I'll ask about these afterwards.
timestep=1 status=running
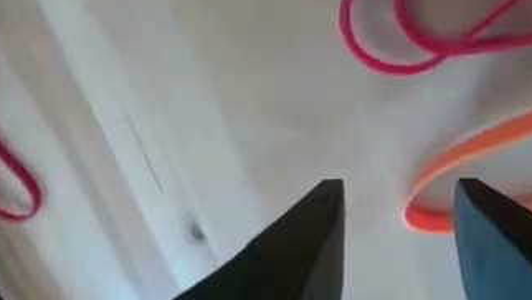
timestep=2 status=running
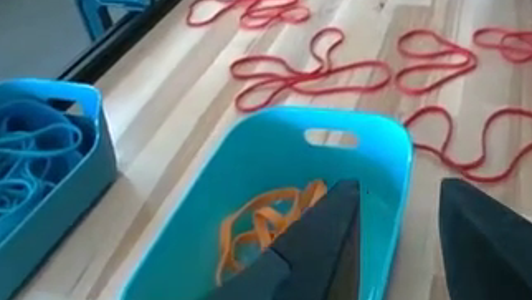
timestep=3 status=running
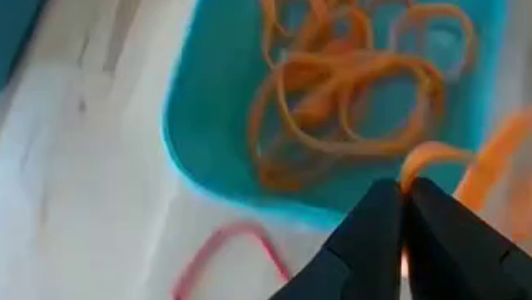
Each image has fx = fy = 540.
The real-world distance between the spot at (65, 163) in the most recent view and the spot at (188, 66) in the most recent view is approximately 9.6 centimetres.
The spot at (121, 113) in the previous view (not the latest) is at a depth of 45.6 centimetres.
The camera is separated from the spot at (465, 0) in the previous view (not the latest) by 48.6 centimetres.
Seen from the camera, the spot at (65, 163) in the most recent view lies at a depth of 25.1 centimetres.
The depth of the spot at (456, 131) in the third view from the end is 12.2 centimetres.
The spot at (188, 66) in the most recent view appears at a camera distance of 18.3 centimetres.
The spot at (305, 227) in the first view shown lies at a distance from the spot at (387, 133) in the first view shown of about 5.6 centimetres.
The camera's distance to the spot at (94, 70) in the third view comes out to 25.8 centimetres.
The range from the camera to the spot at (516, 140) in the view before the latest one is 33.4 centimetres.
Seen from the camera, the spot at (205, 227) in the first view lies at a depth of 17.5 centimetres.
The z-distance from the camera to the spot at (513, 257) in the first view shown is 7.2 centimetres.
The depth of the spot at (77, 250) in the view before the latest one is 34.9 centimetres.
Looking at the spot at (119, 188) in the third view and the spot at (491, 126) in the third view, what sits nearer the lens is the spot at (491, 126) in the third view.
